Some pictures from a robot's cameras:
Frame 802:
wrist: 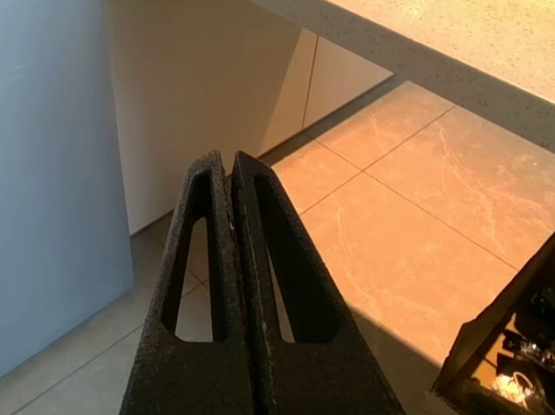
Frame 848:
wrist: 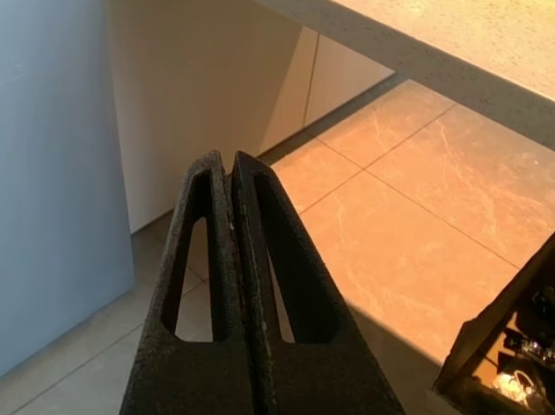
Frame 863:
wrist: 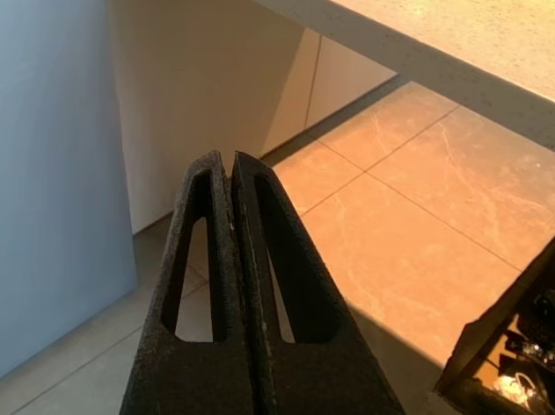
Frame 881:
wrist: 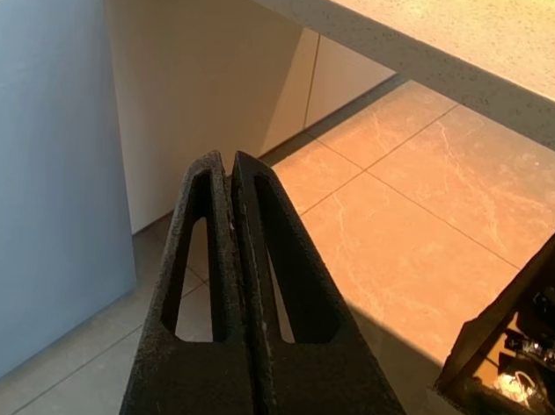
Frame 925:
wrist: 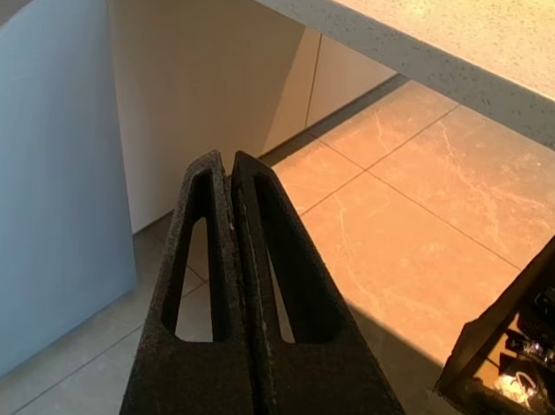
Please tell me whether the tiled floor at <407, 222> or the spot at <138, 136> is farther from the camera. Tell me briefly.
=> The tiled floor at <407, 222> is the more distant one.
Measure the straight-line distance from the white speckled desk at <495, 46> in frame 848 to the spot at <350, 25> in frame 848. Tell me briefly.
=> About 12.9 cm apart.
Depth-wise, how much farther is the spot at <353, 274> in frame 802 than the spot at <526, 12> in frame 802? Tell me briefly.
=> Approximately 78.7 cm.
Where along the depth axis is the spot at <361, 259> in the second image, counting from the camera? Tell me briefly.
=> Somewhere near 139.7 cm.
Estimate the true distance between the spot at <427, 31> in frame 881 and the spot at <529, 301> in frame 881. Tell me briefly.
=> It's about 91.2 cm.
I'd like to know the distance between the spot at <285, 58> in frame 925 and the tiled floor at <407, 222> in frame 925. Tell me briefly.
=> Just about 51.3 cm.
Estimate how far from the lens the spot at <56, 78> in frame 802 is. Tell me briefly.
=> Close to 78.0 cm.
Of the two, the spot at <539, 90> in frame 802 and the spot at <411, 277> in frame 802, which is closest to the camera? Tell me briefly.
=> It's the spot at <539, 90> in frame 802.
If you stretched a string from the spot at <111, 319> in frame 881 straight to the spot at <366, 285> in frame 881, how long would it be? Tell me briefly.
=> That's roughly 58.2 cm.
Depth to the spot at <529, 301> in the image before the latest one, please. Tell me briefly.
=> 128.7 cm or so.
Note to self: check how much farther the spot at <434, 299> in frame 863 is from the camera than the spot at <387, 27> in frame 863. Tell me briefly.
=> Close to 80.2 cm.
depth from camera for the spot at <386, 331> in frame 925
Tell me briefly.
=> Estimated at 127.5 cm.
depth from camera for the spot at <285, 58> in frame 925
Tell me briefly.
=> Roughly 131.5 cm from the viewpoint.
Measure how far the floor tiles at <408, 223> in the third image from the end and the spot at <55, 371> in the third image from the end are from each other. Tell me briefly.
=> Close to 90.9 cm.
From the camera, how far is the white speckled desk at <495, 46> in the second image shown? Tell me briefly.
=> Estimated at 52.9 cm.
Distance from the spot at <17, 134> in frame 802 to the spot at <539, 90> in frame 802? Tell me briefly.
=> My estimate is 65.5 cm.
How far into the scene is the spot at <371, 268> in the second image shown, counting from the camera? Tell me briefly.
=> 138.3 cm, roughly.
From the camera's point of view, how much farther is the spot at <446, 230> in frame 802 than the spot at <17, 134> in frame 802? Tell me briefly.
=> About 70.2 cm.
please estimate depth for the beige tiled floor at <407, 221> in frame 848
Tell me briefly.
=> Depth: 149.0 cm.
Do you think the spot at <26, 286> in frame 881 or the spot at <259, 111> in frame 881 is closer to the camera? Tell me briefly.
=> The spot at <26, 286> in frame 881 is closer to the camera.
